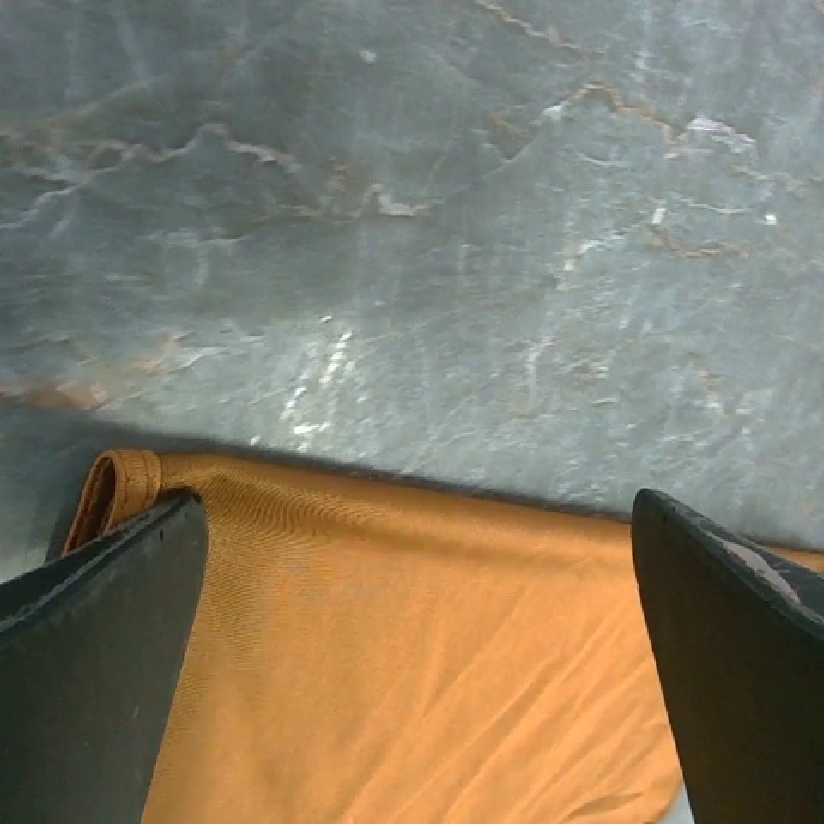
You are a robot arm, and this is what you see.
How far must the fingertips go to be at the soft orange-brown cloth napkin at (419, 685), in centimeters? Tell me briefly.
It measures 11.3 centimeters.
